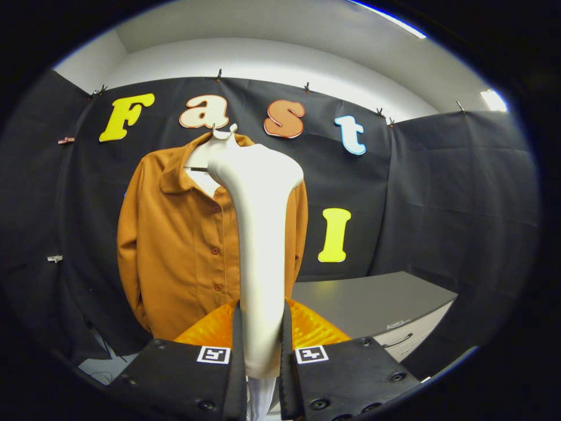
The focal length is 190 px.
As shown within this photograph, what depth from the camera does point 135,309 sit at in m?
0.31

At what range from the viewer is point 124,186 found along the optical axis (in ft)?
2.00

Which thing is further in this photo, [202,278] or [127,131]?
[127,131]

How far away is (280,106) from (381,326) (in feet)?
3.47

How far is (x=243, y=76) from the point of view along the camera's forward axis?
801mm

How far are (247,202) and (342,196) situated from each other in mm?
895

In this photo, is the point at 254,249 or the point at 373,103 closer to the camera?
the point at 254,249

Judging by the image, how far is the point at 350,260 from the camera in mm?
973

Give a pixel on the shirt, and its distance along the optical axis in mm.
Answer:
(178, 245), 352 mm

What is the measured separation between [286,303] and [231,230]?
0.29 meters

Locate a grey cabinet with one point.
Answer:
(371,304)

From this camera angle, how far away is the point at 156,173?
13.84 inches

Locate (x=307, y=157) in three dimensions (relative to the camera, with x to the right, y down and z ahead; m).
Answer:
(0.134, -0.294, 0.890)

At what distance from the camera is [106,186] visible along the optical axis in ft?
1.89

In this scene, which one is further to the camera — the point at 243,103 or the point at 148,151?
the point at 243,103

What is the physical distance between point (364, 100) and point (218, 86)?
0.96 meters

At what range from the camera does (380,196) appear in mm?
1015

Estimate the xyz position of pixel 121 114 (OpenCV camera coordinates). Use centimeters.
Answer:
(-78.0, -58.2, 58.3)

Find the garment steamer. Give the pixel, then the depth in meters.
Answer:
[260,245], 0.115 meters

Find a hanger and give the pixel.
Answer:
(213, 153)

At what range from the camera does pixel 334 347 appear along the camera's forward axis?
0.06 metres

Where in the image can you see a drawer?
(406,339)
